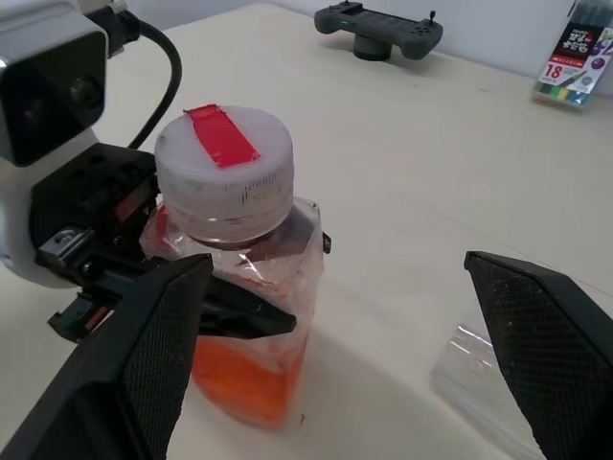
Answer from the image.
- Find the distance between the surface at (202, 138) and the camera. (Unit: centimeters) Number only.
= 11.2
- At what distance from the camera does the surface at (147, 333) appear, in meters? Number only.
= 0.064
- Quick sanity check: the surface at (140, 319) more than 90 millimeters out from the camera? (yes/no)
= No
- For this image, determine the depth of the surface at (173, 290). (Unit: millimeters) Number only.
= 76
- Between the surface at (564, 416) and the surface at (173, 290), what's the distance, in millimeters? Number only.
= 75
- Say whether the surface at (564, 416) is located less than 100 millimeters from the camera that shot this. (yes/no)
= Yes
